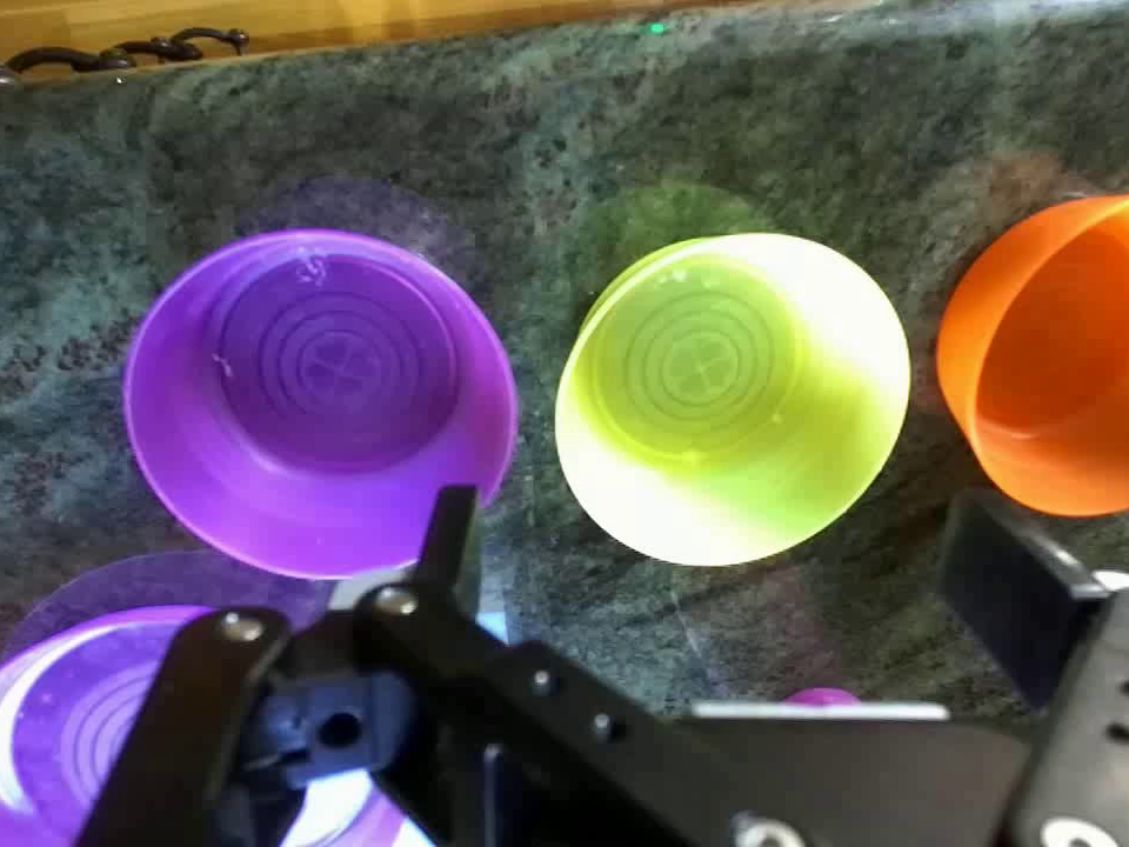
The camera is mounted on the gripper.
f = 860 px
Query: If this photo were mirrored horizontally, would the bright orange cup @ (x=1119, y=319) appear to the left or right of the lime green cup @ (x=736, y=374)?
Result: left
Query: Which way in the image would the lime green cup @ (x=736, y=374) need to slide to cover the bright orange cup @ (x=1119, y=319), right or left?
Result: right
